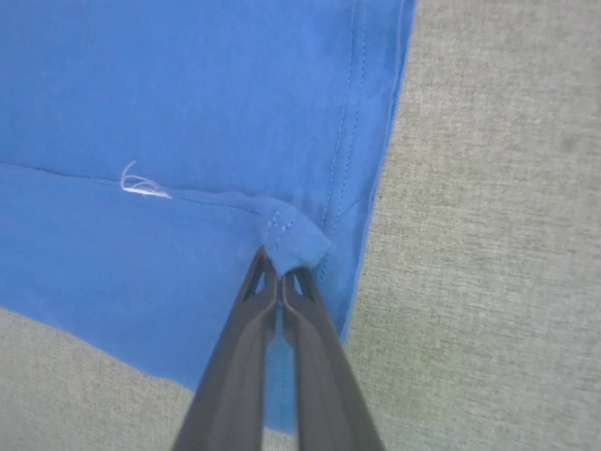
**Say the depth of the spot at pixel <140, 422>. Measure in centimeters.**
Roughly 15 cm.

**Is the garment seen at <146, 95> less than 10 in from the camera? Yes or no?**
Yes.

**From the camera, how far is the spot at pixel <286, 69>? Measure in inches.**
Roughly 5 in.

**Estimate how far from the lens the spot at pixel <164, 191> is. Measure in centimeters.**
Roughly 13 cm.

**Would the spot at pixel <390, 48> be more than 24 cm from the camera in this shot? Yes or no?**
No.

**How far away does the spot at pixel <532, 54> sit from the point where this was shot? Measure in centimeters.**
Roughly 11 cm.

